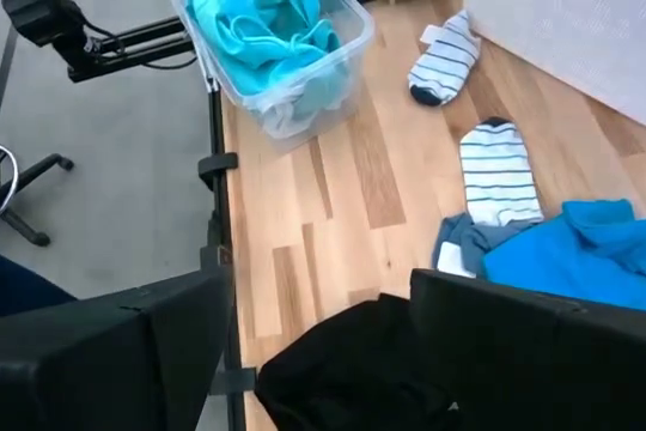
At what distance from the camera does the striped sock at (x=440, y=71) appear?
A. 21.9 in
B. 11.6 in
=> A
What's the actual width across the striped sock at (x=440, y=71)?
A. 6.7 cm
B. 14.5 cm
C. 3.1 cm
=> A
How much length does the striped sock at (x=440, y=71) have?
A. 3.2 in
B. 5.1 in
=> B
